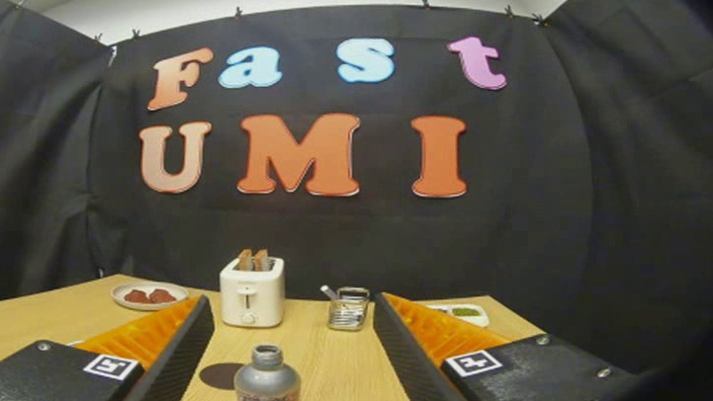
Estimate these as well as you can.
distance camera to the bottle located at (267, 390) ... 28 centimeters
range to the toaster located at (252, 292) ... 64 centimeters
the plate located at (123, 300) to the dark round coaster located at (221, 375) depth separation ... 21 centimeters
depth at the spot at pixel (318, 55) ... 96 centimeters
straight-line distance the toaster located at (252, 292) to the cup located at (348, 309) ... 22 centimeters
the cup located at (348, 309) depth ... 69 centimeters
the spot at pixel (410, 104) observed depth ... 96 centimeters
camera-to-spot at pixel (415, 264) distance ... 95 centimeters
